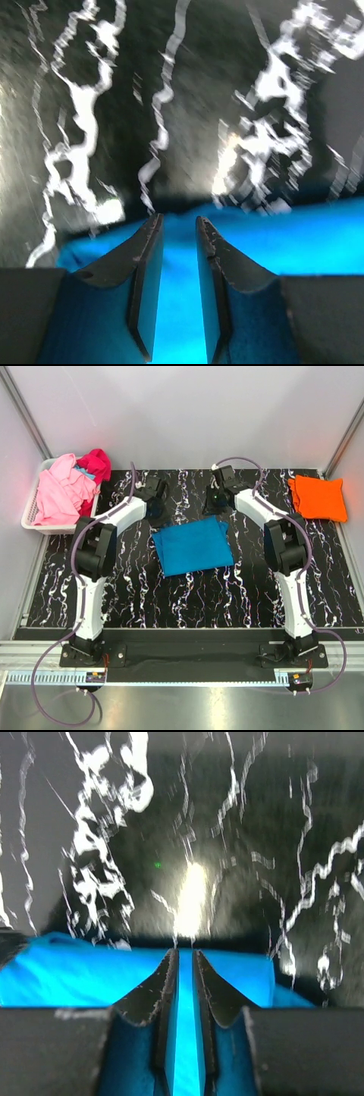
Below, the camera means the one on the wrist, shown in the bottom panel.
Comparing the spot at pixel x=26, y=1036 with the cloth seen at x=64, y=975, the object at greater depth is the cloth seen at x=64, y=975.
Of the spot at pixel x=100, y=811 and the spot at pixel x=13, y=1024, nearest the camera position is the spot at pixel x=13, y=1024.
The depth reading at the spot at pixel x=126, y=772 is 7.2 inches.
